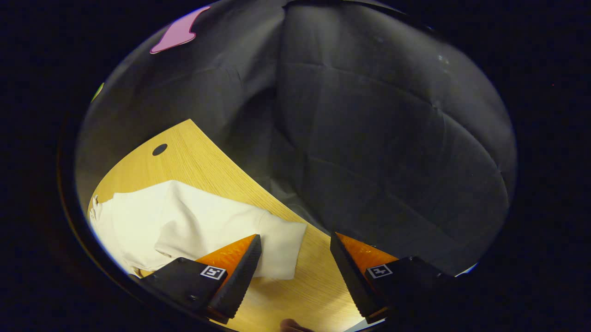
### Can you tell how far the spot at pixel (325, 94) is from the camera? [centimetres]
38.4 cm

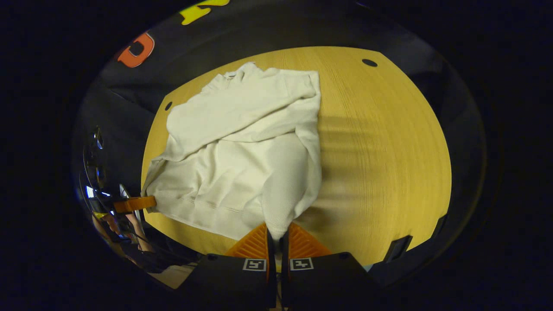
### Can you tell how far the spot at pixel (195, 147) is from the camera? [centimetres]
30.5 cm

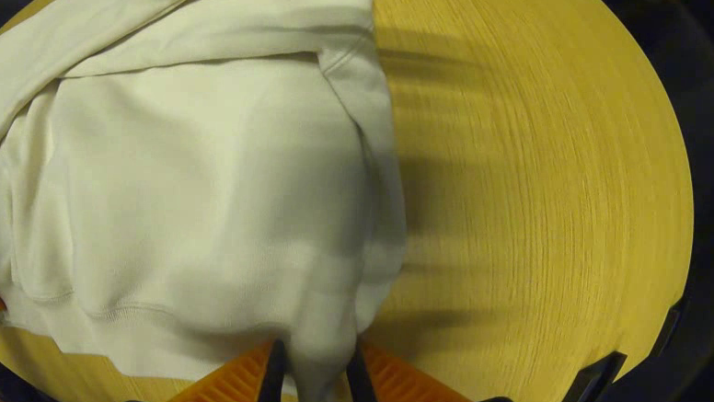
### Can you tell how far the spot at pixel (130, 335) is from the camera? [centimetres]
11.4 cm

